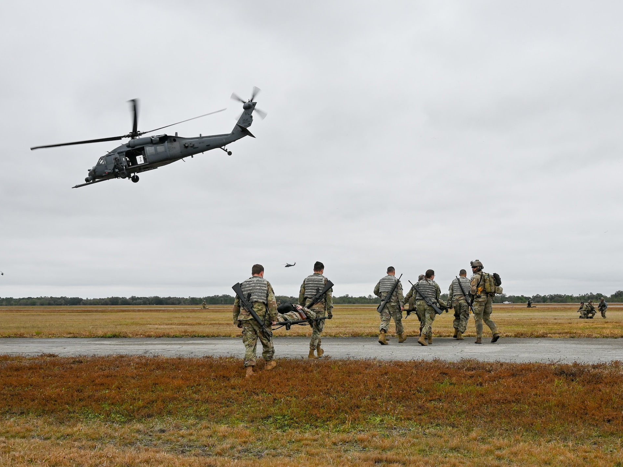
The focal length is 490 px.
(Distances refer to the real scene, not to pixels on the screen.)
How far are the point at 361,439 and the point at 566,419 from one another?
10.4ft

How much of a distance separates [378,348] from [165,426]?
8622 mm

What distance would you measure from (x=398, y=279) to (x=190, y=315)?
39467mm

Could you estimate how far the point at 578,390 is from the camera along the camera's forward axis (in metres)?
8.56

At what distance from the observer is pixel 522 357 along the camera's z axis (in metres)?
12.5

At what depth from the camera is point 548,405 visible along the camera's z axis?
315 inches

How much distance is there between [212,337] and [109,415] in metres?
12.5

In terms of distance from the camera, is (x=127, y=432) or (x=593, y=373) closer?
(x=127, y=432)

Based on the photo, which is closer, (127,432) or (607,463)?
(607,463)

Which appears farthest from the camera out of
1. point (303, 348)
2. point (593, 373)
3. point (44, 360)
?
point (303, 348)

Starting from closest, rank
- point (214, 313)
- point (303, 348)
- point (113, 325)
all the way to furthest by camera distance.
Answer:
point (303, 348), point (113, 325), point (214, 313)

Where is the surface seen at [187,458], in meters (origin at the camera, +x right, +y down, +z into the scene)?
(-1.61, 2.93, 6.41)

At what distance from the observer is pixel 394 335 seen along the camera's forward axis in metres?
20.6

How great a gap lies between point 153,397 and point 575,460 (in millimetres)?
6868

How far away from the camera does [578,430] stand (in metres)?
7.12

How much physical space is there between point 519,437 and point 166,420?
217 inches

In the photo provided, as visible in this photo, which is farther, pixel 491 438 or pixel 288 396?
pixel 288 396

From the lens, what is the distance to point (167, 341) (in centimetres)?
1967

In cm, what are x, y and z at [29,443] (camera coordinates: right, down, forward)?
(-405, 303, 707)

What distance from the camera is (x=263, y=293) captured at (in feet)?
36.2

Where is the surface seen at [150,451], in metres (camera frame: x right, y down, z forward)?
(-2.20, 2.98, 6.71)

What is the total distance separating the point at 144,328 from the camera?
28123 millimetres

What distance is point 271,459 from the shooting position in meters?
6.36
